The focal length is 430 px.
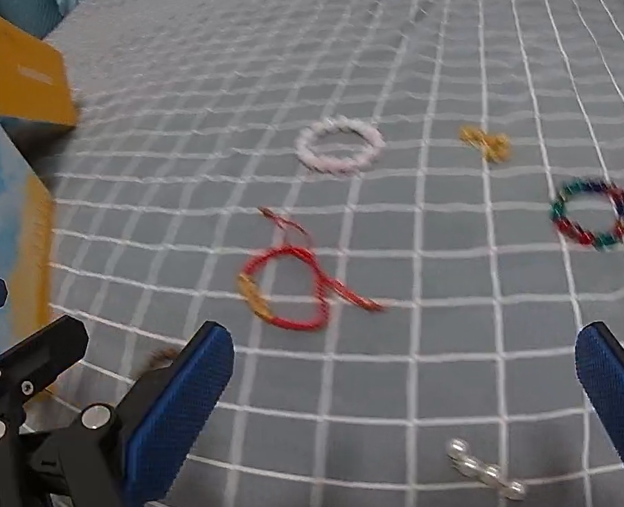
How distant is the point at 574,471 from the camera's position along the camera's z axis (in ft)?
0.56

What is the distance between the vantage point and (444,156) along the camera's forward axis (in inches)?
12.54

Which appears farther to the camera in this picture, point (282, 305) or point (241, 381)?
point (282, 305)

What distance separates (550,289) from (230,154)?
0.29 meters

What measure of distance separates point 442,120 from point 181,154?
0.26 m

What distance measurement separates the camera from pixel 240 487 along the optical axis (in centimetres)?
21.6

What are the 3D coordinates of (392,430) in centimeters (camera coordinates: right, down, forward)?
(3.9, 9.7, 21.5)

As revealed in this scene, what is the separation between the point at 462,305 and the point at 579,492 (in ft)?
0.43

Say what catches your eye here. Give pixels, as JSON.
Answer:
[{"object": "white bead bracelet", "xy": [339, 144]}, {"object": "multicoloured bead bracelet", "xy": [592, 213]}, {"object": "red cord bracelet", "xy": [287, 296]}]

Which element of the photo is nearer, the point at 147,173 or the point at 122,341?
the point at 122,341

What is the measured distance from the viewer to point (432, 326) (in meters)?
0.24

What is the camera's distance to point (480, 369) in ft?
0.72

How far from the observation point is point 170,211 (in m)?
0.36

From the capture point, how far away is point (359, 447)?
0.706 ft

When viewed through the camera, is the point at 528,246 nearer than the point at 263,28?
Yes

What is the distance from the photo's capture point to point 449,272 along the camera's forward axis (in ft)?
0.85

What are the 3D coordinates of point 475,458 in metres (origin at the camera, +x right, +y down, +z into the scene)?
(0.078, 0.109, 0.192)

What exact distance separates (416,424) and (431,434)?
10mm
